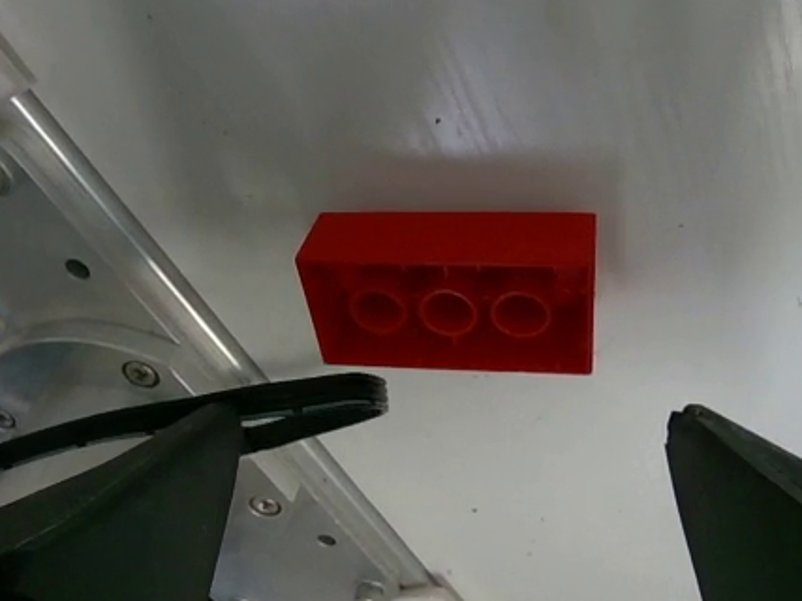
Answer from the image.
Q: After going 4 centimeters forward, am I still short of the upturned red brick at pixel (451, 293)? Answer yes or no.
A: no
